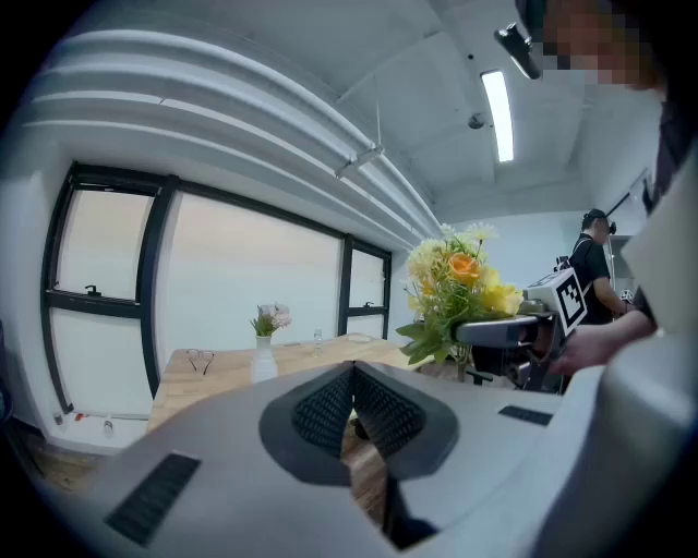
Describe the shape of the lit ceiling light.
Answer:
It is a long, narrow rectangle.
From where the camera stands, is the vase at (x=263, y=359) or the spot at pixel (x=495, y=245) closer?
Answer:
The vase at (x=263, y=359)
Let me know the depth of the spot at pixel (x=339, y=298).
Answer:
Around 5.9 ft
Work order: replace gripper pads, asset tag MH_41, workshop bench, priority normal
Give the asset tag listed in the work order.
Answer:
MH_41
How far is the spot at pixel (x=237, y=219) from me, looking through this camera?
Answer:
Around 3.6 ft
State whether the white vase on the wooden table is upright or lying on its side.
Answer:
Upright
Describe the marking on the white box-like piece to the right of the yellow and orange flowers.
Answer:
It has a black square marker with a blocky white pattern inside it.
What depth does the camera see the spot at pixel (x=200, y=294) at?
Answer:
Around 3.0 ft
